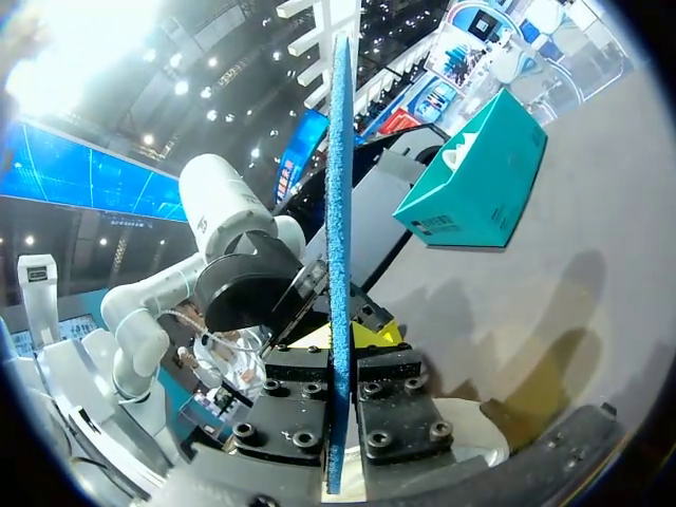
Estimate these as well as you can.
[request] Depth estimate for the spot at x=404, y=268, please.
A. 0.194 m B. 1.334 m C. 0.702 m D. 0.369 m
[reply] C
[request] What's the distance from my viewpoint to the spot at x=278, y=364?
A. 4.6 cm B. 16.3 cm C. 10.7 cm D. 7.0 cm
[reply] D
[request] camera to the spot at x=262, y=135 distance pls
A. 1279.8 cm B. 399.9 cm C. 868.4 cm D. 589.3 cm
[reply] D
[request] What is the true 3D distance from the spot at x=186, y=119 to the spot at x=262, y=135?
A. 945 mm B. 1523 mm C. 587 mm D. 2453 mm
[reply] D
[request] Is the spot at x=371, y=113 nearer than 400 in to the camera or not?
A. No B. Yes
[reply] B
